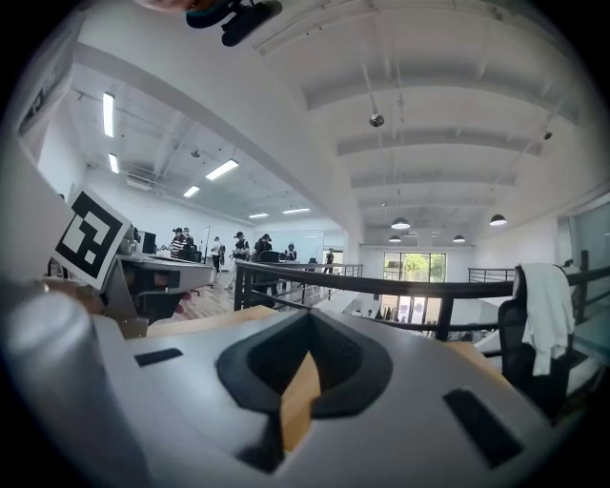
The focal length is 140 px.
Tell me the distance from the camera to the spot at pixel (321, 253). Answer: 17.3 ft
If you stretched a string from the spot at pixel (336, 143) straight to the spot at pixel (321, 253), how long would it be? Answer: 11.8 ft
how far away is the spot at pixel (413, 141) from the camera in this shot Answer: 7.6 ft
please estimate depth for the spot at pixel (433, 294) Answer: 1.8 ft
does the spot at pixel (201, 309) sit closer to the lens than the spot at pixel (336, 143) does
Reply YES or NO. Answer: YES
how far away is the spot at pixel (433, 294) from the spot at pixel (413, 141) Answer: 11.1 ft
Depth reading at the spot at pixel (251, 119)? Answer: 3.7 ft
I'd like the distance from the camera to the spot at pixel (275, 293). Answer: 6.7 ft
